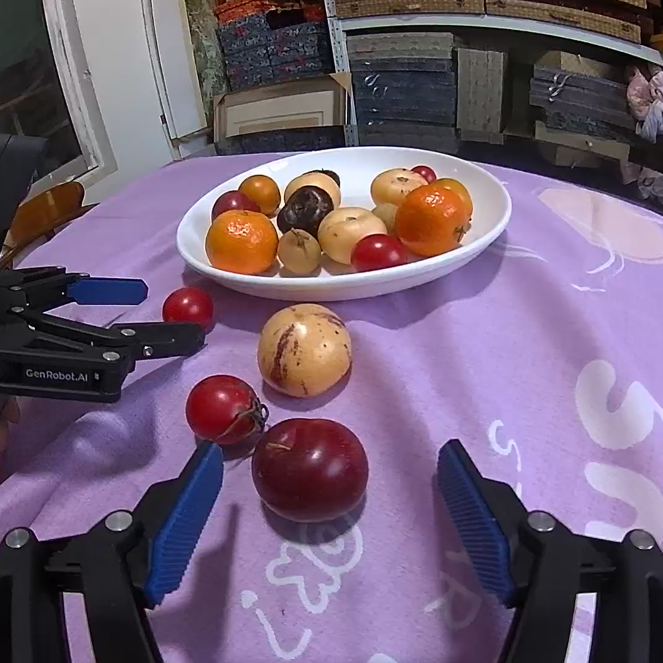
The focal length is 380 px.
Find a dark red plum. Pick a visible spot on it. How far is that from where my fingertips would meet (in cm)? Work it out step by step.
Where the fingertips would meet: at (333, 454), depth ~ 12.9 cm
Dark red plum: at (311, 469), depth ~ 11.5 cm
Ahead = object depth - fingertip depth = 11.5 - 12.9 = -1.4 cm
Right of the fingertips ~ -0.7 cm
Down from the fingertips ~ 0.1 cm
Distance = sqrt(ahead**2 + right**2 + down**2) = sqrt((-1.4)**2 + (-0.7)**2 + 0.1**2) = 1.6 cm
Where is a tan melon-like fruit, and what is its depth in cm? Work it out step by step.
Location: (305, 350)
Edge pixels: (257, 351), (352, 351)
Size in pixels = 352 - 257 = 95 px
Actual size ~ 4.4 cm
Distance from the camera = focal length * actual size / size in pixels = 380 * 4.4 / 95 = 17.6 cm
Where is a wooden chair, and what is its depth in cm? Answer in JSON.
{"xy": [41, 212], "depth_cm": 82.2}
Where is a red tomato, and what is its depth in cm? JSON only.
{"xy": [189, 305], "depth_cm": 21.1}
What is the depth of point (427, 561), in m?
0.118
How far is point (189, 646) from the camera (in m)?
0.100
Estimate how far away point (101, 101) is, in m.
1.008
